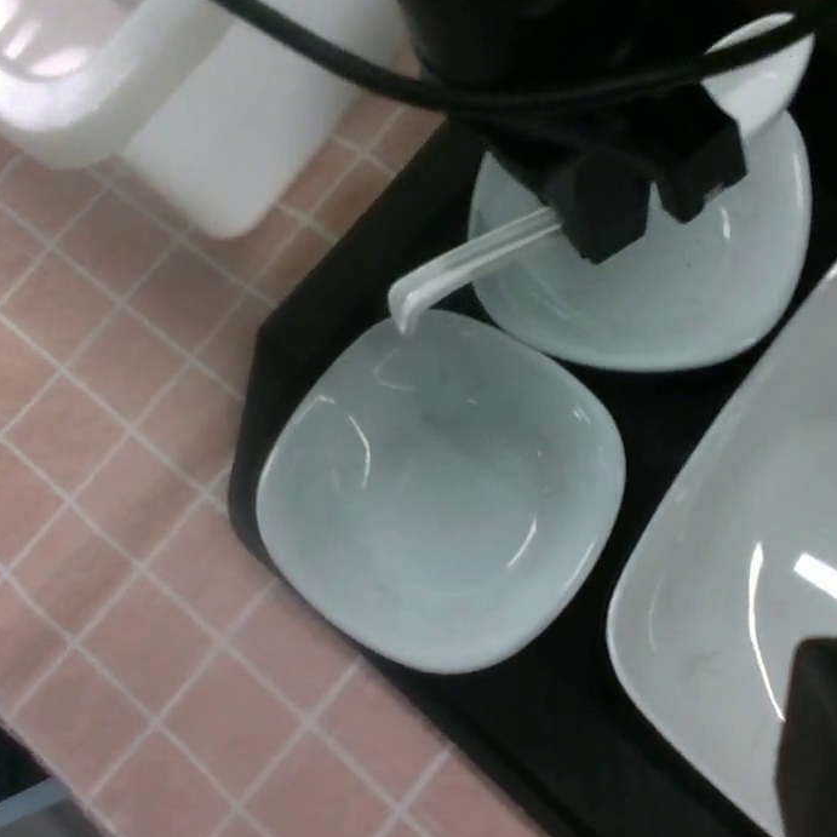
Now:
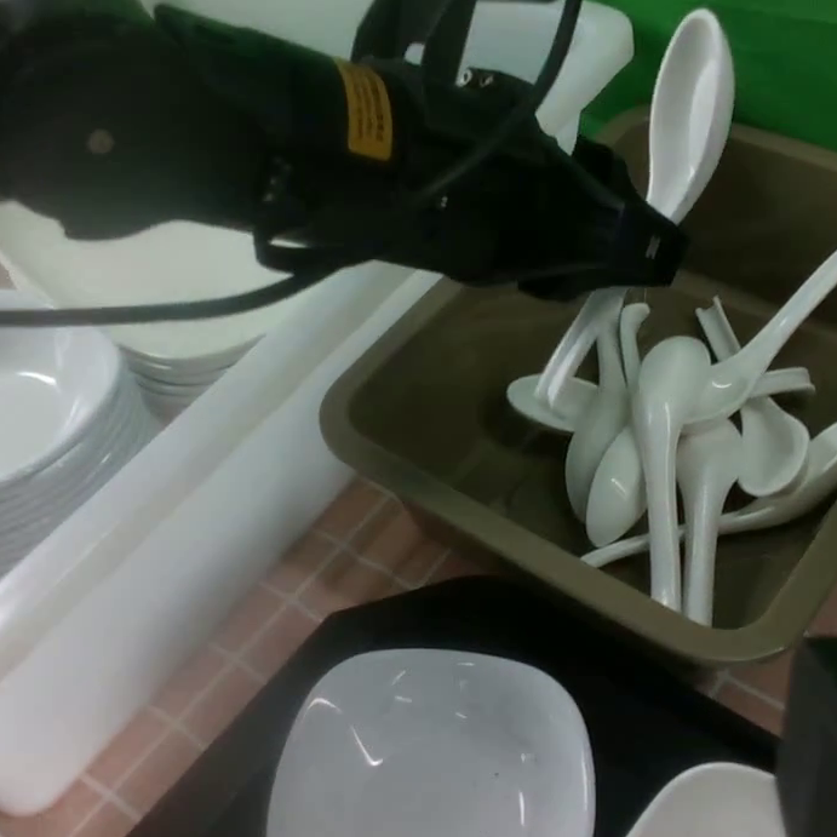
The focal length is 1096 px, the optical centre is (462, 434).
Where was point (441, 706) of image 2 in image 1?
hidden
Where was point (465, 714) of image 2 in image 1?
hidden
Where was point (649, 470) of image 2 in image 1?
out of view
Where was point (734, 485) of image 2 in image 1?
out of view
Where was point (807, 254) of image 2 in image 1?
out of view
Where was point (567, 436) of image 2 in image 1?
out of view
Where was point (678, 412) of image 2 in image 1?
out of view
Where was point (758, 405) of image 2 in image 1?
out of view
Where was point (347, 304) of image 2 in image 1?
out of view
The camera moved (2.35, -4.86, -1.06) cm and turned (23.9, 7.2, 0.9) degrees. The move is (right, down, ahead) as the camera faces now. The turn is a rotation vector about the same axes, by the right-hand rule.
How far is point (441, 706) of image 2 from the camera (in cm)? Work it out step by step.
In image 1: hidden, so can't triangulate
Depth by eye ≈ 47.5 cm
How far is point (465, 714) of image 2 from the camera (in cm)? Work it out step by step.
In image 1: hidden, so can't triangulate
Depth by eye ≈ 47.1 cm
